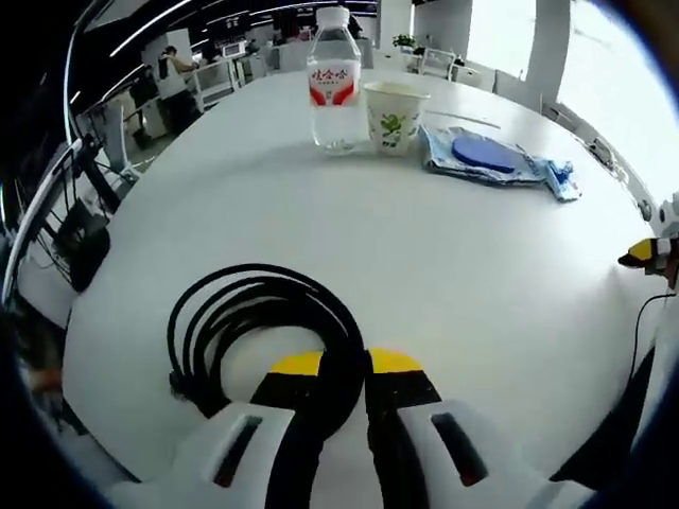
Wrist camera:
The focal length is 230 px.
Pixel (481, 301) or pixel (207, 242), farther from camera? pixel (207, 242)
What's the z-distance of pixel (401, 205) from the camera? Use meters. 0.196 meters
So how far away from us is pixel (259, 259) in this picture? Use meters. 0.163 meters
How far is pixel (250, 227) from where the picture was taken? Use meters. 0.182 meters
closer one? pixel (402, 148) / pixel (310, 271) pixel (310, 271)
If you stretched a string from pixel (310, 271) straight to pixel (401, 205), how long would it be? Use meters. 0.102 meters
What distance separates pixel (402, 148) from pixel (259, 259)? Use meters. 0.196 meters
